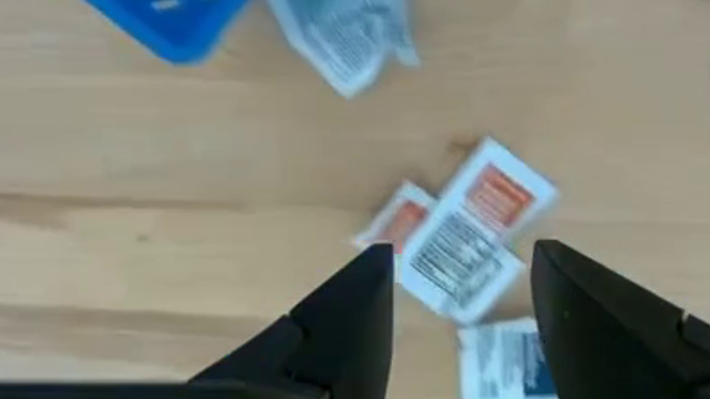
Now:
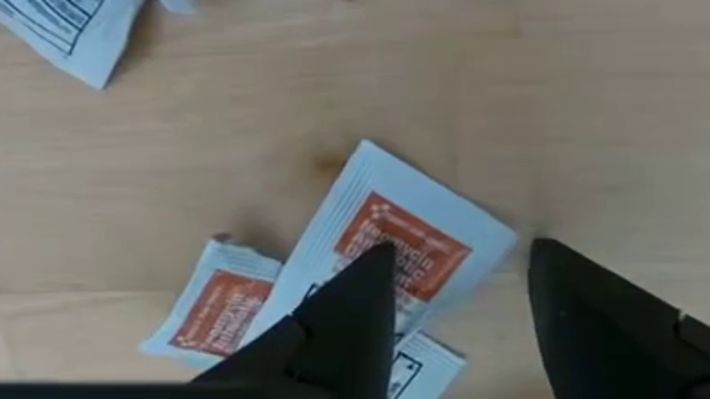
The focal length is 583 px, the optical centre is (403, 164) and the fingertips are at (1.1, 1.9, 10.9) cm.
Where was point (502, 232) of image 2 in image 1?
[551, 190]
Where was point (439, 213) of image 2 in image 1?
[521, 178]
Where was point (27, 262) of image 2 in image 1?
[288, 186]
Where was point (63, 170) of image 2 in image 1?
[322, 138]
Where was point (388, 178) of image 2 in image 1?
[499, 157]
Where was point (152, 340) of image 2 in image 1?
[359, 237]
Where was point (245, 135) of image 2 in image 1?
[424, 127]
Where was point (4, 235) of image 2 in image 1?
[278, 169]
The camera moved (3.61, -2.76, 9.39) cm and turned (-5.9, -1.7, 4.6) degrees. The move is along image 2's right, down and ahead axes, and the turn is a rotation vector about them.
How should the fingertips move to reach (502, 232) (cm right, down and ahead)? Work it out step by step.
In image 1: (551, 190)
Lens distortion: small
With the camera's turn undone = (551, 190) rotated by (5.9, 1.7, -4.6) degrees = (569, 117)
Parallax in y = 117 - 232 = -115 px
Pixels from centre = 117 - 164 = -47 px
Depth = (focal length * move down - pixels from centre * move ahead) / parallax = (583 * (-2.76) - (-47) * 9.39) / (-115) = (-1609.08 - (-441.33)) / (-115) = -1167.75 / (-115) = 10.2 cm
Right of the camera = (x - centre x) * depth / focal length = (502 - 403) * 10.2 / 583 = 1.7 cm
Down from the camera = (y - centre y) * depth / focal length = (232 - 164) * 10.2 / 583 = 1.2 cm
Offset = (right, down, depth) - fingertips = (1.7, 1.2, 10.2) - (1.1, 1.9, 10.9) = (0.6, -0.7, -0.7) cm
Between the fingers? yes
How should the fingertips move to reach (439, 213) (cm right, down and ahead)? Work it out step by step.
In image 1: (521, 178)
Lens distortion: small
With the camera's turn undone = (521, 178) rotated by (5.9, 1.7, -4.6) degrees = (538, 107)
Parallax in y = 107 - 213 = -106 px
Pixels from centre = 107 - 164 = -57 px
Depth = (focal length * move down - pixels from centre * move ahead) / parallax = (583 * (-2.76) - (-57) * 9.39) / (-106) = (-1609.08 - (-535.23)) / (-106) = -1073.85 / (-106) = 10.1 cm
Right of the camera = (x - centre x) * depth / focal length = (439 - 403) * 10.1 / 583 = 0.6 cm
Down from the camera = (y - centre y) * depth / focal length = (213 - 164) * 10.1 / 583 = 0.8 cm
Offset = (right, down, depth) - fingertips = (0.6, 0.8, 10.1) - (1.1, 1.9, 10.9) = (-0.5, -1.1, -0.8) cm
Between the fingers? maybe
